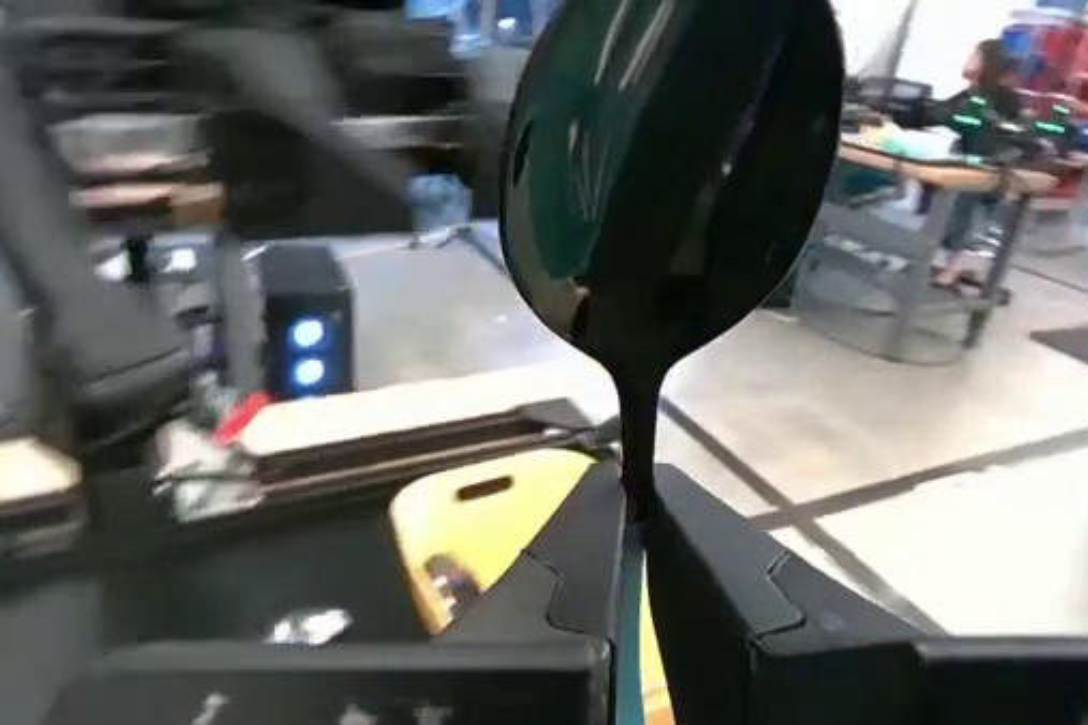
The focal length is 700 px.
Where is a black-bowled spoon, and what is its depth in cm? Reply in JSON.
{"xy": [672, 159], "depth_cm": 9.0}
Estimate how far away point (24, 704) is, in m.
0.373
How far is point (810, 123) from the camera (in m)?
0.088
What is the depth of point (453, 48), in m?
0.244
